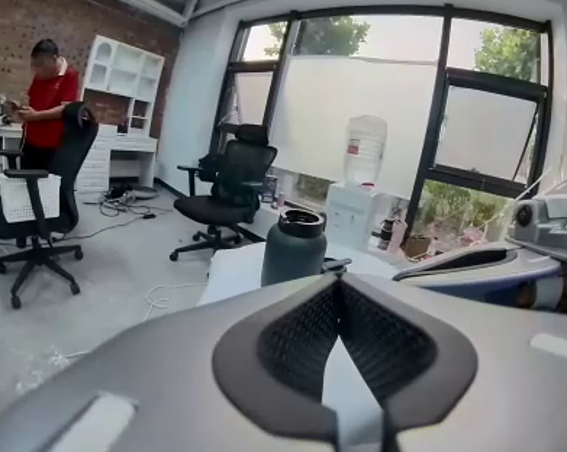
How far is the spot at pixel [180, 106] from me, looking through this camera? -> approx. 263.4 centimeters
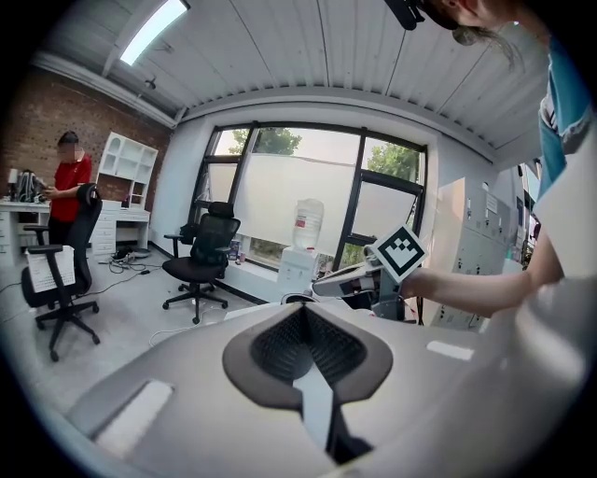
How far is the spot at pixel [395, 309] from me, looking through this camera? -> approx. 18.3 centimeters
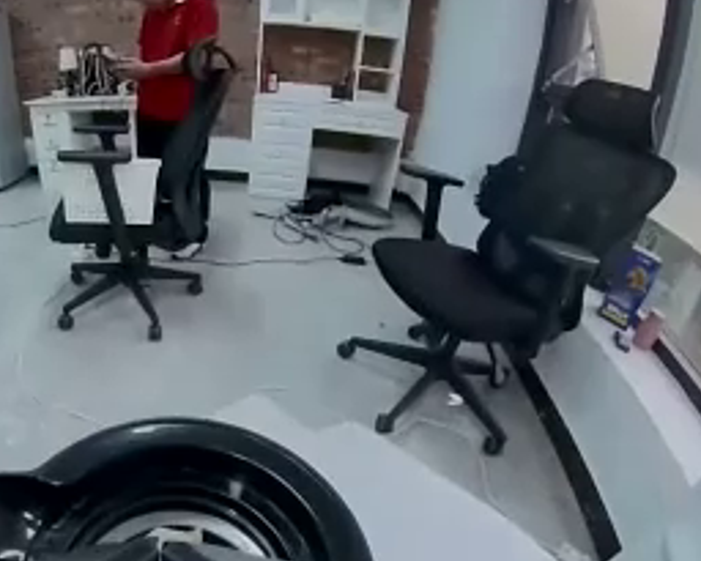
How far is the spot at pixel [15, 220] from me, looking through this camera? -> approx. 206.0 centimeters
